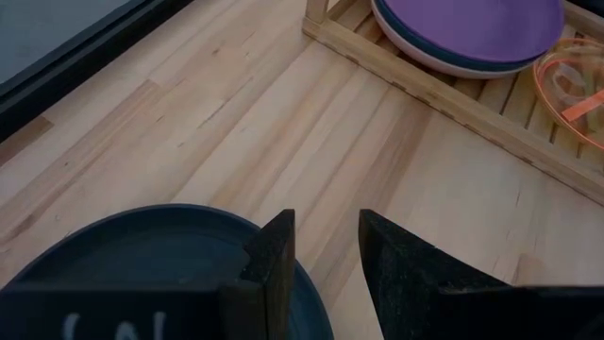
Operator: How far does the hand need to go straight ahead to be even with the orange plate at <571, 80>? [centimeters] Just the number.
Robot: 25.4
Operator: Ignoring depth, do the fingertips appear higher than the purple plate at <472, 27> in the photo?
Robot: no
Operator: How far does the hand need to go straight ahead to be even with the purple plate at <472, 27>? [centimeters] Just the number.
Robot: 24.7
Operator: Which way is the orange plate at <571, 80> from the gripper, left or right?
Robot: right
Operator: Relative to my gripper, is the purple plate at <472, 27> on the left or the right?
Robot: right
